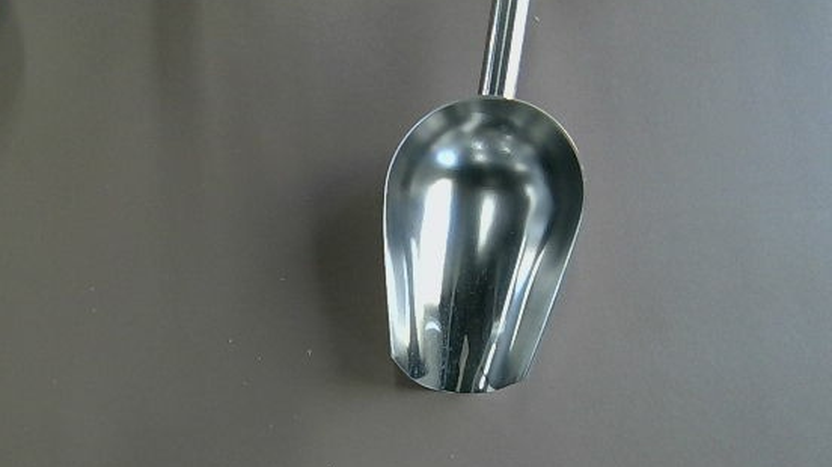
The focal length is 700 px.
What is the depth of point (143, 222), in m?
0.385
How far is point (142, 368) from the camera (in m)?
0.376
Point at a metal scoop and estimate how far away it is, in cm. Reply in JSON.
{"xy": [486, 184], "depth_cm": 35.2}
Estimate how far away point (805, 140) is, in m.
0.369
